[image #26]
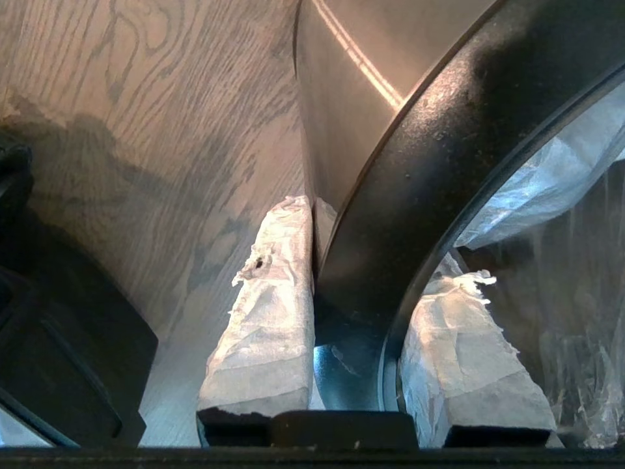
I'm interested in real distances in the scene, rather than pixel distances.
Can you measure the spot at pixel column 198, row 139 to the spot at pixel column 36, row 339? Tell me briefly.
About 21.0 centimeters apart.
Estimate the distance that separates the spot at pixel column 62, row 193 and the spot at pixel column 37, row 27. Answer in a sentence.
I'd say 15.4 centimeters.
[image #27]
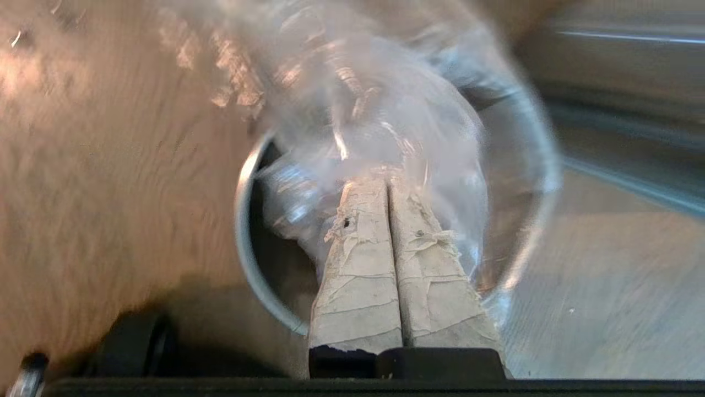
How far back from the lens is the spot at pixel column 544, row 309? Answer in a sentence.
It's roughly 72.4 centimeters from the lens.
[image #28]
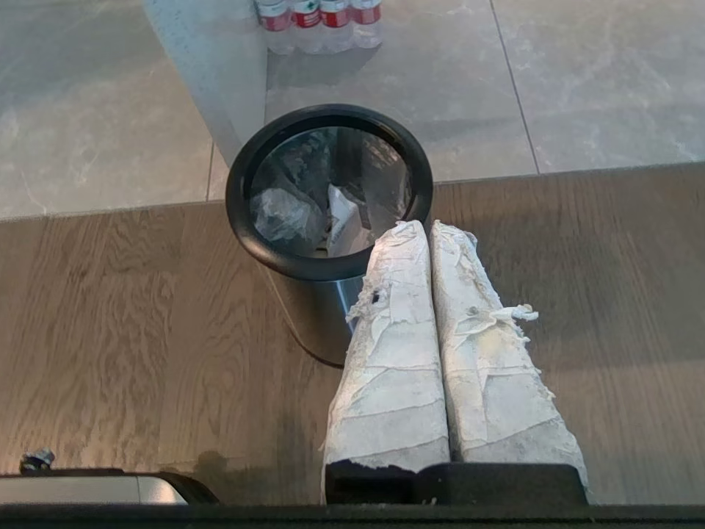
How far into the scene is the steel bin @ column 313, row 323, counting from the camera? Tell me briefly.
Looks like 57.4 centimeters.
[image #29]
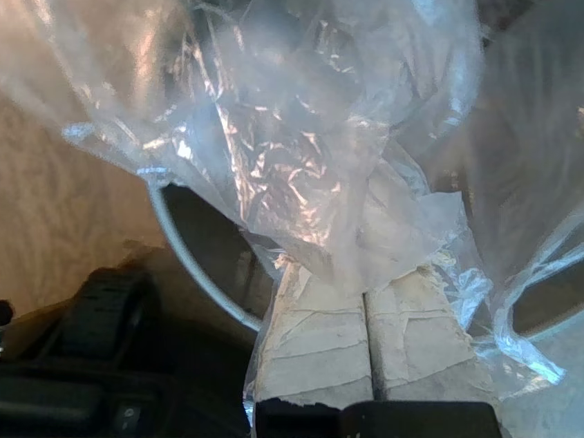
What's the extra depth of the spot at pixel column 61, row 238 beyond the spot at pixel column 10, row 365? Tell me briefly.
Close to 11.8 centimeters.
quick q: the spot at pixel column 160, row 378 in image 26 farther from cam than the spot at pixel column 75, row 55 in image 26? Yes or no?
yes
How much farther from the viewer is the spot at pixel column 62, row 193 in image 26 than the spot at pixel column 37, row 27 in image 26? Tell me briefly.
By about 8.5 centimeters.
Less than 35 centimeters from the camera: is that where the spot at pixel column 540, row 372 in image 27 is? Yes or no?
no
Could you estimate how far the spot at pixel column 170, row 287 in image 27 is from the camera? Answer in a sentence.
The depth is 52.1 centimeters.
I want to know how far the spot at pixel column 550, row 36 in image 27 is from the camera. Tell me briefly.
Approximately 46.0 centimeters.
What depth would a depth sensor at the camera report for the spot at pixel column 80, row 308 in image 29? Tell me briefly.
About 48.1 centimeters from the camera.
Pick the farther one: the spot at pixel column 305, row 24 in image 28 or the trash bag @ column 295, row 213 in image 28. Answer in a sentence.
The spot at pixel column 305, row 24 in image 28 is further away.
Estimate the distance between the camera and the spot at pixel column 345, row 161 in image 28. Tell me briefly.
Estimated at 56.2 centimeters.
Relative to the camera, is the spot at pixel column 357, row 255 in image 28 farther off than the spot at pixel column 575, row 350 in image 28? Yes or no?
no
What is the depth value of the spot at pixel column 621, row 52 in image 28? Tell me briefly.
Close to 96.9 centimeters.
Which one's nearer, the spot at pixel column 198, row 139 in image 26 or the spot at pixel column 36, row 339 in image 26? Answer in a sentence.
The spot at pixel column 36, row 339 in image 26 is nearer the lens.
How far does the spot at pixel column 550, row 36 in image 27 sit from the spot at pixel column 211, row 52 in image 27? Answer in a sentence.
It's about 42.8 centimeters.
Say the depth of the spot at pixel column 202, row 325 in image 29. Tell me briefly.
Looks like 59.2 centimeters.
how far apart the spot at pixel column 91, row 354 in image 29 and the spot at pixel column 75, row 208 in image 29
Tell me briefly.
approx 16.1 centimeters
